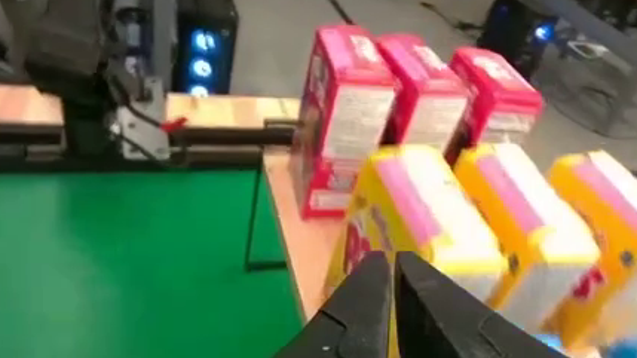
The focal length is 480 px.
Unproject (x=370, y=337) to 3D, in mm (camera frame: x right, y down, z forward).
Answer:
(7, 22, 66)

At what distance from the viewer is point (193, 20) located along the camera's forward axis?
1860 millimetres

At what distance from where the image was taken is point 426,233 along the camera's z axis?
7.34 inches

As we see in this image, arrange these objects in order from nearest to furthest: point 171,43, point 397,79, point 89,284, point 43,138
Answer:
point 397,79 → point 89,284 → point 43,138 → point 171,43

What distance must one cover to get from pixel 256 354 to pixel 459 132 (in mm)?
260

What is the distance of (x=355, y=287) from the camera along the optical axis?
0.274 ft

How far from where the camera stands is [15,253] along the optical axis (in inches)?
18.50

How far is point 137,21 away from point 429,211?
85.32 inches

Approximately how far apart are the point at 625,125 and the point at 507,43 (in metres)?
0.938

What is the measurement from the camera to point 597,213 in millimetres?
243

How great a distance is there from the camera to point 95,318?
0.432m

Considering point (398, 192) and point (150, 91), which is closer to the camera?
point (398, 192)

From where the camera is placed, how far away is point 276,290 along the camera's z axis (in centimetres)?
49.1

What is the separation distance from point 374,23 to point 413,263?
3.572 m

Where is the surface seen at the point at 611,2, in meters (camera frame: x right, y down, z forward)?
(1.974, -1.194, 3.128)

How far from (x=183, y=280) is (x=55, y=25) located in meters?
0.276

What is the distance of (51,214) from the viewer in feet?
1.684

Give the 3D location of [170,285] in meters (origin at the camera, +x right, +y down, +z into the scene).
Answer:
(-0.141, 0.103, 0.472)

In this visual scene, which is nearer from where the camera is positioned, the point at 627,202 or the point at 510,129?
the point at 627,202

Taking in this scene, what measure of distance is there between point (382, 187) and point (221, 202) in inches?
15.22

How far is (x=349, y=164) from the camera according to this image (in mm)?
330

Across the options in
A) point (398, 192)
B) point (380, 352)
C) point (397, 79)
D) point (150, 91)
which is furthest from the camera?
point (150, 91)

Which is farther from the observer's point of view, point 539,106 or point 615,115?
point 615,115
